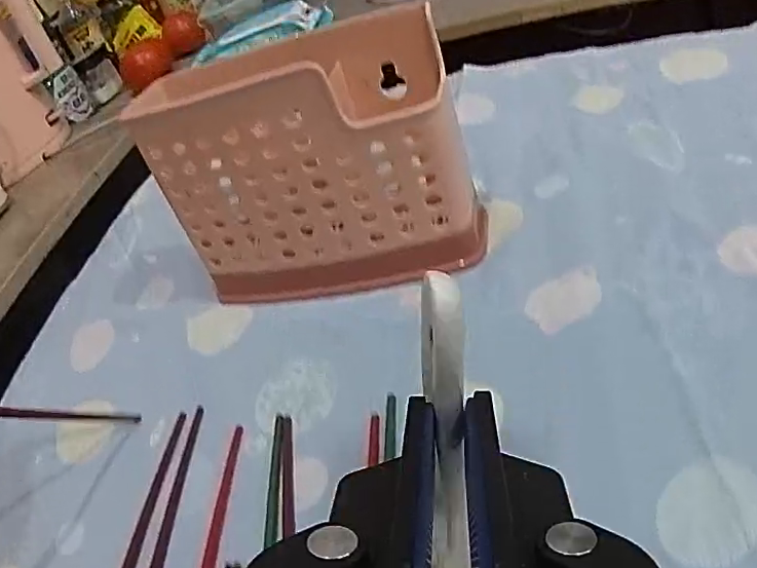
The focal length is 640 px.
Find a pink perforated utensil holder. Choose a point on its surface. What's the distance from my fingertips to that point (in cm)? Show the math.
Where the fingertips would meet: pixel (455, 434), depth ≈ 12.9 cm
Pink perforated utensil holder: pixel (311, 164), depth ≈ 34.0 cm
Ahead = object depth - fingertip depth = 34.0 - 12.9 = 21.1 cm
Right of the fingertips ≈ -7.7 cm
Down from the fingertips ≈ -8.8 cm
Distance = sqrt(ahead^2 + right^2 + down^2) = sqrt(21.1^2 + (-7.7)^2 + (-8.8)^2) = 24.1 cm
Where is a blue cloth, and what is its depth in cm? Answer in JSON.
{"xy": [740, 307], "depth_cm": 29.1}
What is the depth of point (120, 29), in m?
0.986
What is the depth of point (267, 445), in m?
0.312
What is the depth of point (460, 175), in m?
0.354
